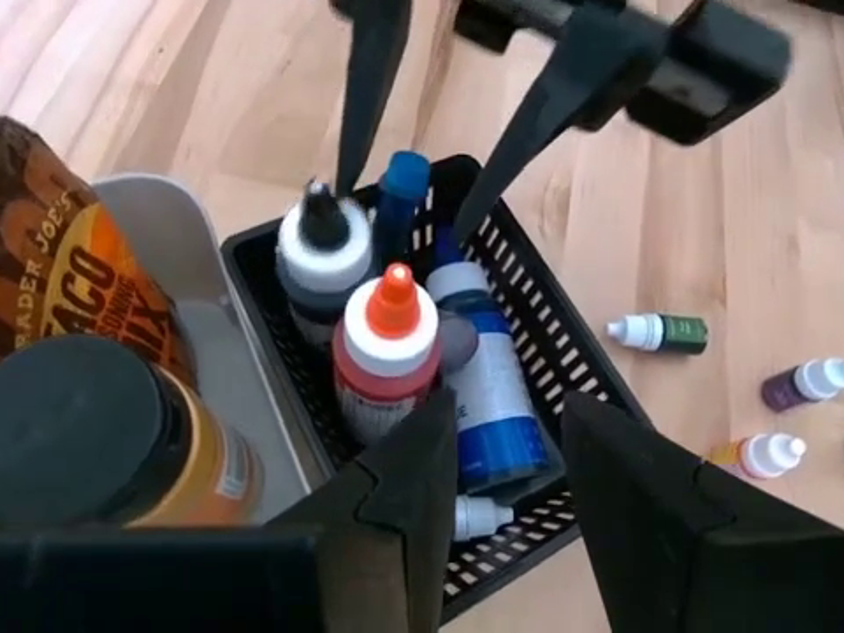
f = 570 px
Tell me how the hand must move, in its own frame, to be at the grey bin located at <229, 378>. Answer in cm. left 11.1 cm, down 5.2 cm, forward 12.5 cm
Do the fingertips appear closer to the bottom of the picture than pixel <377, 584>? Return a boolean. false
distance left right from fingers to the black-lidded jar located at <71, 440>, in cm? left 9.5 cm
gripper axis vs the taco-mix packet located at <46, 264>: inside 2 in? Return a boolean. false
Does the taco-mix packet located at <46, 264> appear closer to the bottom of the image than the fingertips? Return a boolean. false
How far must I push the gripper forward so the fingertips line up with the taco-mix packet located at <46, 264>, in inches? 2.1 in
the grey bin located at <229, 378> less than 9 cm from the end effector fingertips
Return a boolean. false
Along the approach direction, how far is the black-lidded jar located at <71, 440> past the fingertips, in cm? 1.0 cm
